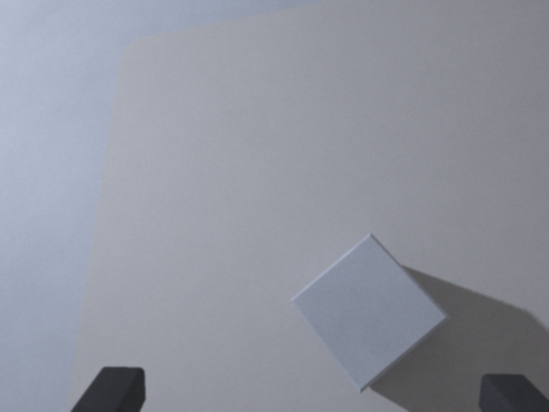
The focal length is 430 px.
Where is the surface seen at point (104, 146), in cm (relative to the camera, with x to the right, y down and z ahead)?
(-11.8, -4.1, 29.9)

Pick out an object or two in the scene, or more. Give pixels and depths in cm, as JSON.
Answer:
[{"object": "cube", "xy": [368, 312], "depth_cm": 17.5}]

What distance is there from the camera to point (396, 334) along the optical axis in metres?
0.169

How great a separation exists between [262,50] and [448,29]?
11.7 cm

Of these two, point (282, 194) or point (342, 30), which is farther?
point (342, 30)

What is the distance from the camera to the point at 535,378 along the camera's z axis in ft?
0.627

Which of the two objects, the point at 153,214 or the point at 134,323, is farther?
the point at 153,214

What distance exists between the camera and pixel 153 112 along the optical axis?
29.7cm

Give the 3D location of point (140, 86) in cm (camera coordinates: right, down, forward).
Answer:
(-9.6, -8.5, 30.8)

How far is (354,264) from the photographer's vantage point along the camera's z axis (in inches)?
7.17

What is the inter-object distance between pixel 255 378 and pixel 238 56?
204mm

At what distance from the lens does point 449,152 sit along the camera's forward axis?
0.235 m

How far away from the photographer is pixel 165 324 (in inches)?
9.63

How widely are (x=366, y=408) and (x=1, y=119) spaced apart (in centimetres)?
32.9

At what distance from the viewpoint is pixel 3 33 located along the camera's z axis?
369mm

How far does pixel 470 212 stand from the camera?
0.726ft

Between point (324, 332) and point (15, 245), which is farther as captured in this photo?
point (15, 245)

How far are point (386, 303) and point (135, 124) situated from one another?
0.692ft
